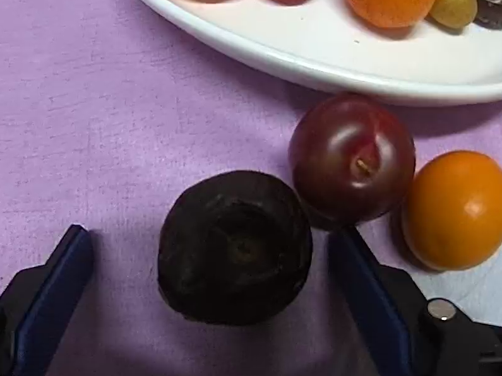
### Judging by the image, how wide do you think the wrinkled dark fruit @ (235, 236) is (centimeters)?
4.2 centimeters

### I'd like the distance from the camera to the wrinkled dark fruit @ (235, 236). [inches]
4.0 inches

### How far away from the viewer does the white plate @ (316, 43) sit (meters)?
0.153 meters

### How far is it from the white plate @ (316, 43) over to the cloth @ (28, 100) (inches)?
4.8 inches

